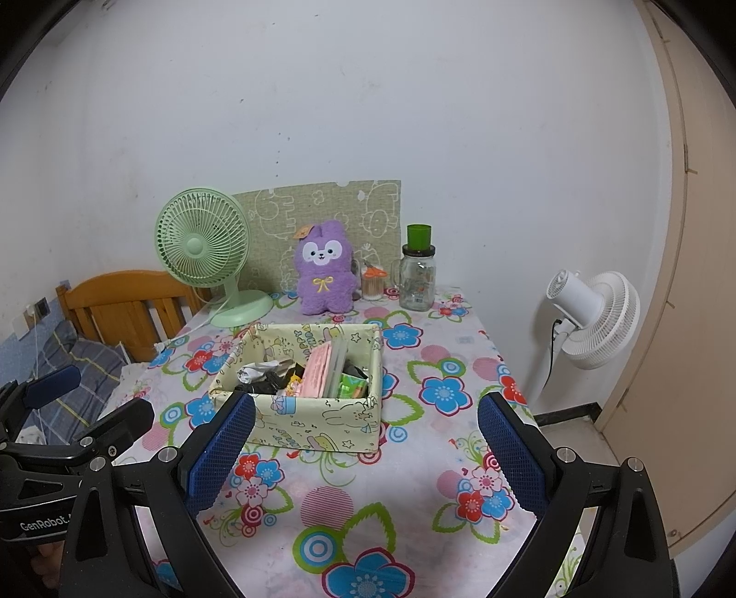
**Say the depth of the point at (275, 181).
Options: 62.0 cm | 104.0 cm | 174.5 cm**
62.0 cm

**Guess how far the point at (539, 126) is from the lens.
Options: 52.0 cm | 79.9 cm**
52.0 cm

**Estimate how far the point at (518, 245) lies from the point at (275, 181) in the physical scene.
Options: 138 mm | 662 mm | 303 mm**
662 mm

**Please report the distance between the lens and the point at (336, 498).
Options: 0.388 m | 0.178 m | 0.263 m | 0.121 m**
0.263 m

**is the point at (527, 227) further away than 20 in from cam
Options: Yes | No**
Yes

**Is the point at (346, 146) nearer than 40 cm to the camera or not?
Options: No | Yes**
No

